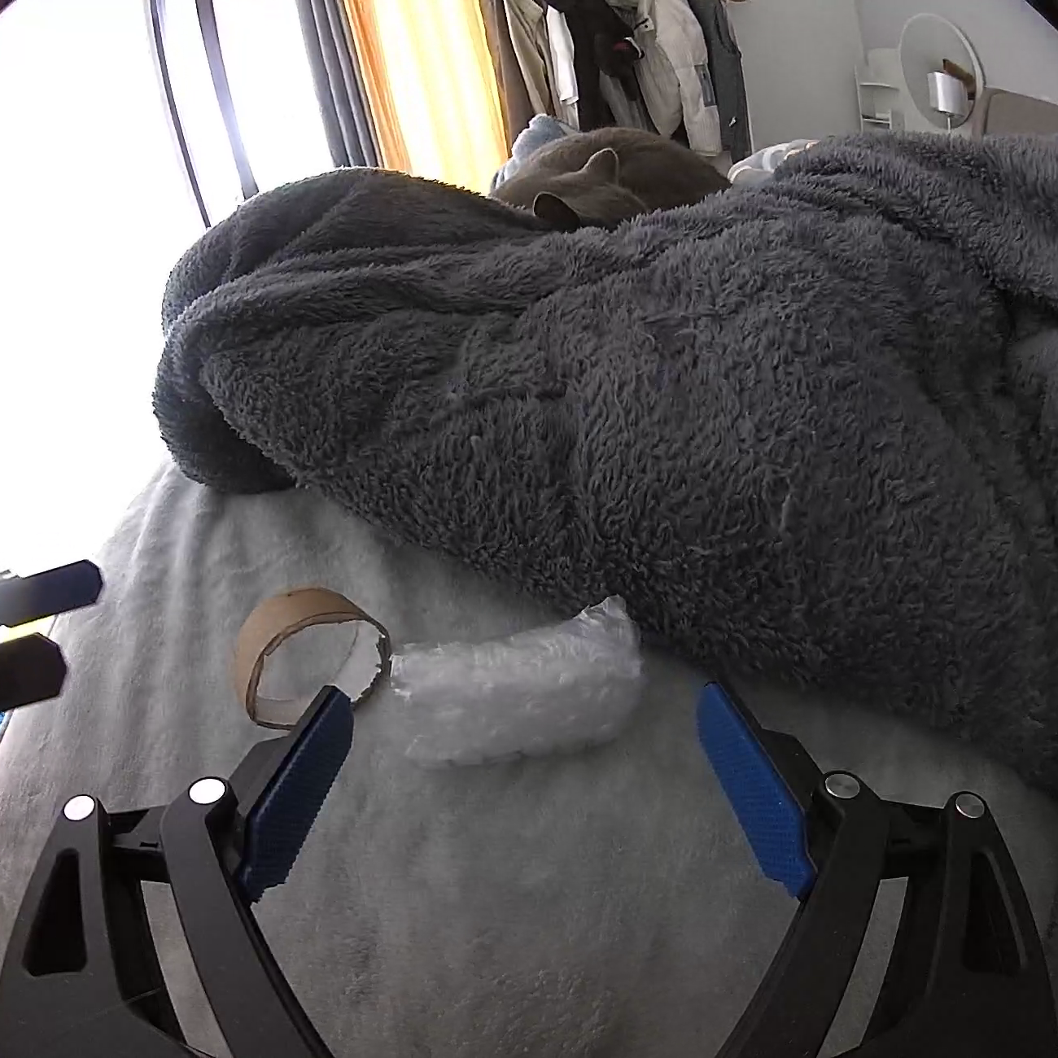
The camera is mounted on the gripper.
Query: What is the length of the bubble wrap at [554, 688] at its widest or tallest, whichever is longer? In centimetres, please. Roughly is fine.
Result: 7
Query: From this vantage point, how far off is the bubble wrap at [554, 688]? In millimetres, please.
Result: 125
